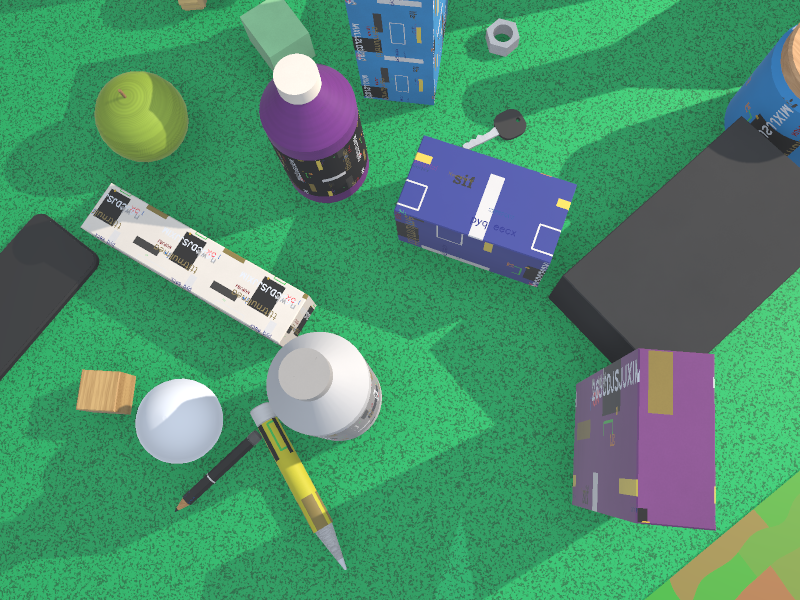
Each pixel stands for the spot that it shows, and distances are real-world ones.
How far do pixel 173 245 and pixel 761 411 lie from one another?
1.549ft

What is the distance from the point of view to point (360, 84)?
2.053 feet

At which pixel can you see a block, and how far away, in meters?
(276,32), 0.602 meters

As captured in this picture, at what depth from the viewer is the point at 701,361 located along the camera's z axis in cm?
38.2

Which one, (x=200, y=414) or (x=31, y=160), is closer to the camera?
(x=200, y=414)

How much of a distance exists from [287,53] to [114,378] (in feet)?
0.991

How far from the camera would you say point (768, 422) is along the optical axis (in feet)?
1.786

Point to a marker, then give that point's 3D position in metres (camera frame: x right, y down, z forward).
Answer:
(297, 478), at (-0.077, 0.134, 0.536)

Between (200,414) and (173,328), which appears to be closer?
(200,414)

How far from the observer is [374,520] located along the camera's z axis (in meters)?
0.543

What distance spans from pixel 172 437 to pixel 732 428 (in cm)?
41.6

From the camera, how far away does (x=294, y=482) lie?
0.536 m

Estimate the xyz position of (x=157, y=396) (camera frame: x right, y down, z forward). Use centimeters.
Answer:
(-17.5, 7.0, 51.5)

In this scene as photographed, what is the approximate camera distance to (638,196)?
0.590 m

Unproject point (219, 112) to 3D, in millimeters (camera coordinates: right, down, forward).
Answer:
(-158, -164, 627)

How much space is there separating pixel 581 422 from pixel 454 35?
0.351m

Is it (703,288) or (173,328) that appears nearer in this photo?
(703,288)

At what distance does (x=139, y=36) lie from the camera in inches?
25.50

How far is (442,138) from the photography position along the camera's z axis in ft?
2.003
